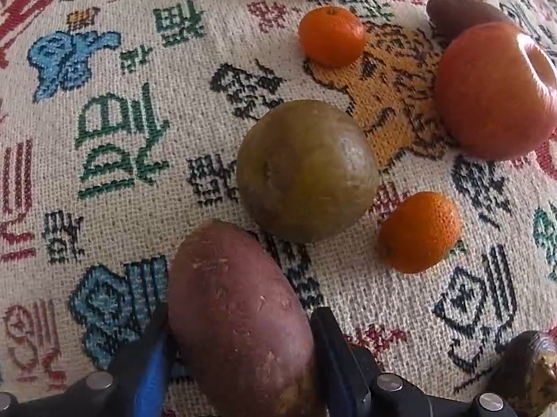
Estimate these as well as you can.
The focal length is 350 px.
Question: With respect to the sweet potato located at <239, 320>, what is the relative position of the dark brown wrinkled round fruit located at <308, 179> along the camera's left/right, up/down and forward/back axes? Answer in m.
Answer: 0.020 meters right, 0.038 meters up and 0.010 meters forward

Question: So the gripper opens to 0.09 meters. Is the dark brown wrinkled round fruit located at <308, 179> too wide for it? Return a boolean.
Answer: false

